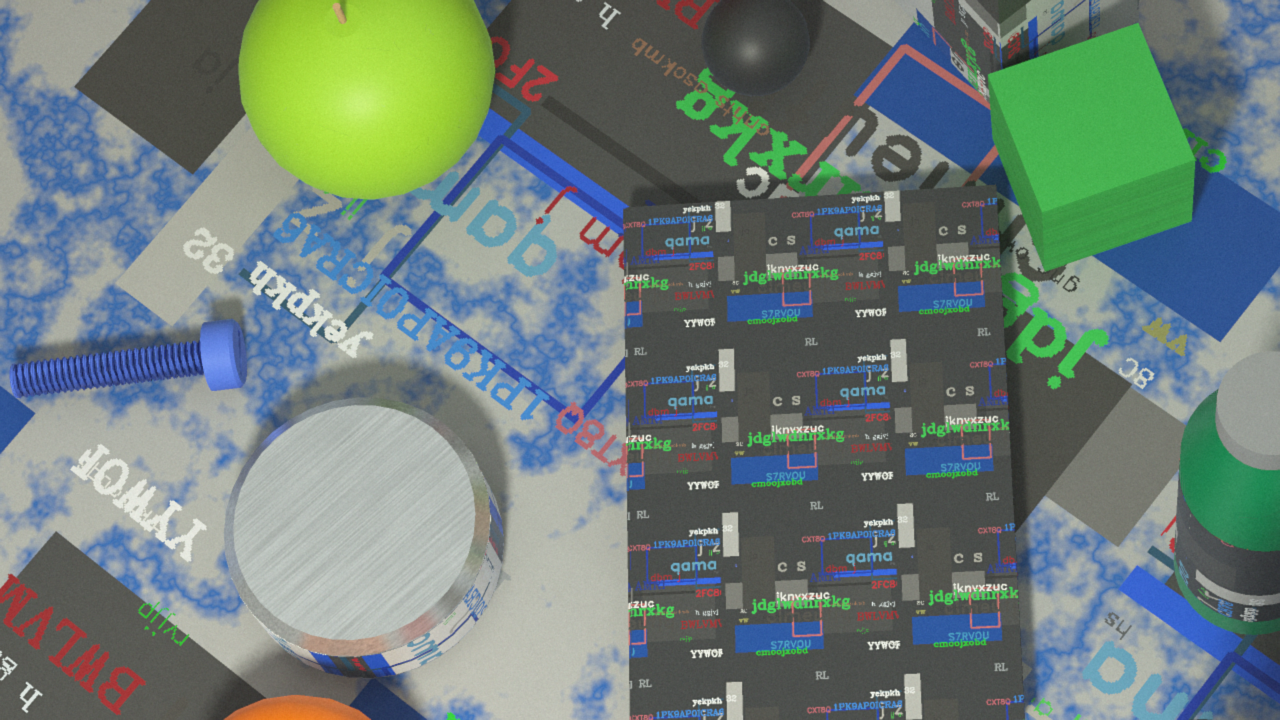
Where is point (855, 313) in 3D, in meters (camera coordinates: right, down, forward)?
(0.069, -0.015, 1.120)

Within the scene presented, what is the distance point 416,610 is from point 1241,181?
301 mm

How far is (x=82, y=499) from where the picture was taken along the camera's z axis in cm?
114.8

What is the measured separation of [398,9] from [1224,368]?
0.29 meters

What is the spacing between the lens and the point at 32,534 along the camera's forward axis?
1146 millimetres

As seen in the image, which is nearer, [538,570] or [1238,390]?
[1238,390]

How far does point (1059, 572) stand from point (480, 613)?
0.18m

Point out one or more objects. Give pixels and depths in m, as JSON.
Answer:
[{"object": "bolt", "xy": [142, 365], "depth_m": 1.145}]

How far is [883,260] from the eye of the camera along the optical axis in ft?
3.69

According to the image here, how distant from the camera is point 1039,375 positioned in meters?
1.12

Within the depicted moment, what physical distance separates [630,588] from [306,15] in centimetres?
20.9

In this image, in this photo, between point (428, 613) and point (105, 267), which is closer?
point (428, 613)

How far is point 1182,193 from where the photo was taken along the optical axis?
3.637 feet

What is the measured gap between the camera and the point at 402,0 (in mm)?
1114

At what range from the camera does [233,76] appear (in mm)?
1194

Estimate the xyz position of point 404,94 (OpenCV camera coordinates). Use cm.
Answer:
(-7.4, -8.4, 110.9)

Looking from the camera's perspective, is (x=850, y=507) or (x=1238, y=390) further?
(x=850, y=507)

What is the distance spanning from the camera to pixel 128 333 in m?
1.17
